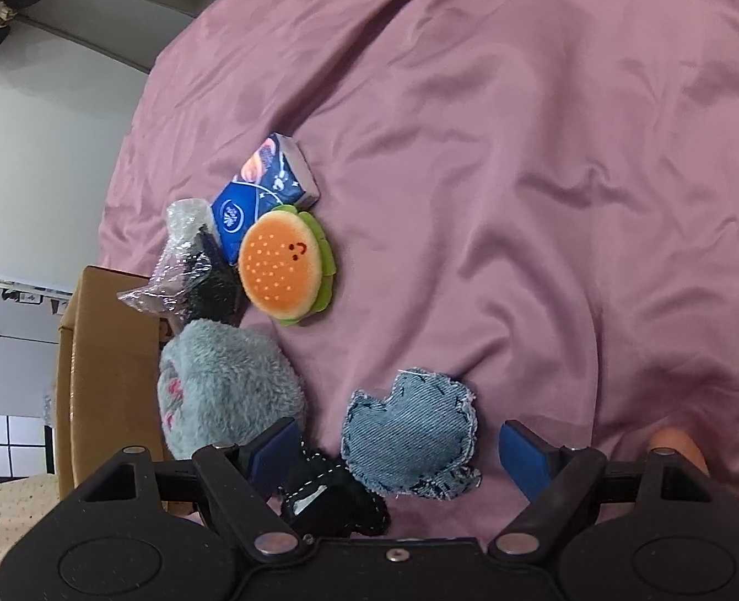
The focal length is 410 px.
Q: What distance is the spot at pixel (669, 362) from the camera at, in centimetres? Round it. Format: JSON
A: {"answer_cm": 12}
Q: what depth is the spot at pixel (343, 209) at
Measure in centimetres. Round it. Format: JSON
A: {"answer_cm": 22}
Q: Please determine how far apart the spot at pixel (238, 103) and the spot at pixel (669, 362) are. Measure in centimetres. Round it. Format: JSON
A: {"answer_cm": 36}
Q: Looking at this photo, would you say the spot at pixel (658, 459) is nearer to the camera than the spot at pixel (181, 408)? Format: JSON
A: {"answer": true}
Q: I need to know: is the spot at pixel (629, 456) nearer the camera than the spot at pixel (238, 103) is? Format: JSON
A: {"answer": true}
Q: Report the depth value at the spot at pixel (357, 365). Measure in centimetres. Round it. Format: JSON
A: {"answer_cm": 20}
